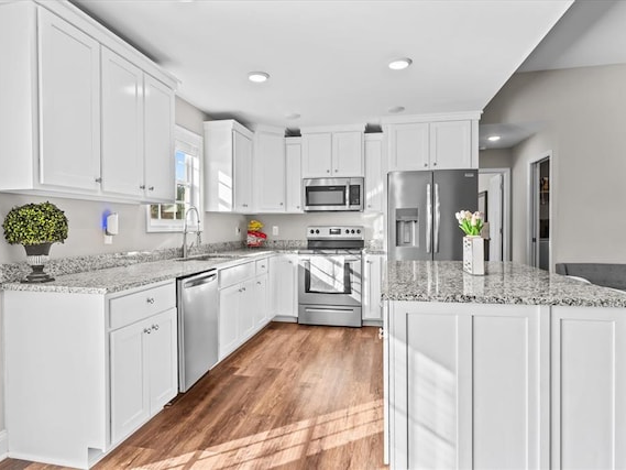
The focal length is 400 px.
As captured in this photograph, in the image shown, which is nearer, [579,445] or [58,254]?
[579,445]

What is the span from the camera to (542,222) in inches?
221

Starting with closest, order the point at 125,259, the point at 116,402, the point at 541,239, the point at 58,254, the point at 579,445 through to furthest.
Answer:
the point at 579,445 → the point at 116,402 → the point at 58,254 → the point at 125,259 → the point at 541,239

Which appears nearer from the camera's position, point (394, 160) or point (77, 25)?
point (77, 25)

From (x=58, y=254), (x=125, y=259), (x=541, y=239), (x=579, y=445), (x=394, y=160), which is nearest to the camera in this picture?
(x=579, y=445)

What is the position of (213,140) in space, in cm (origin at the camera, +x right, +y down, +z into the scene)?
(-109, -104, 434)

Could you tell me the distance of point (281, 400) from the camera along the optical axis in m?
2.69

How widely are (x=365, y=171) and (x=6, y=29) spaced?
376cm

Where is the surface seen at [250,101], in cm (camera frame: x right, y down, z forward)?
(-63, -134, 398)

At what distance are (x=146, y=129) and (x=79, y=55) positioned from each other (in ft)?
2.17

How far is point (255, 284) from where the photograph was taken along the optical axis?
4147 millimetres

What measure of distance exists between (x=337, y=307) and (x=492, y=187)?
406 cm

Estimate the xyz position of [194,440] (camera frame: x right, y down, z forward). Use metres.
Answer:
(-0.66, 1.13, 2.17)

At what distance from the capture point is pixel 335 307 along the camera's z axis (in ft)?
15.4

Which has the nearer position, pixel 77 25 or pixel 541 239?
pixel 77 25

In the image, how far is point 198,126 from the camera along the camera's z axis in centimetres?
421

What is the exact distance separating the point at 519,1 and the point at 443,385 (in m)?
2.12

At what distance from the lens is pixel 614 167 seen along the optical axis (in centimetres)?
462

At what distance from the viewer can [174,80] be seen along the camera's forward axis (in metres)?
3.01

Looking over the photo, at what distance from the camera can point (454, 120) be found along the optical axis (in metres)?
4.50

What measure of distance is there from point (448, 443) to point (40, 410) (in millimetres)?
1957

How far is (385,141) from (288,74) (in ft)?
5.76

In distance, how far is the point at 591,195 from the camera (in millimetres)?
4696
